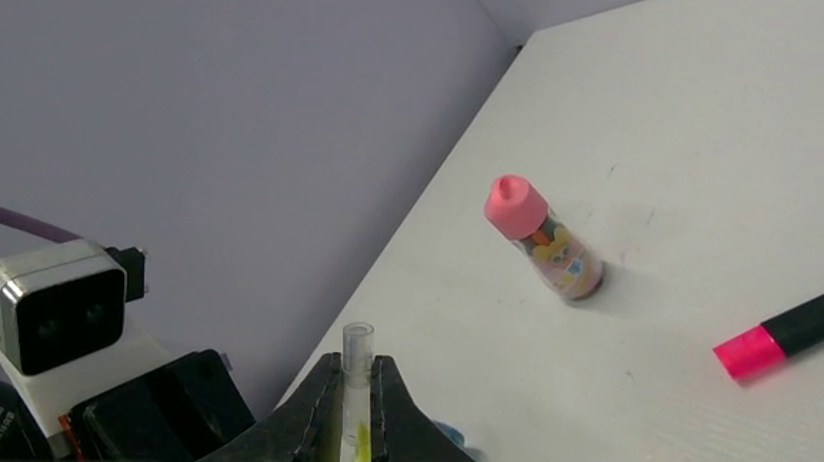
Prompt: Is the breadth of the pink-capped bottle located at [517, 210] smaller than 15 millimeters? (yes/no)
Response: no

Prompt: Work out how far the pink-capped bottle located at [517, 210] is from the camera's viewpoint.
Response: The pink-capped bottle located at [517, 210] is at a depth of 419 millimeters.

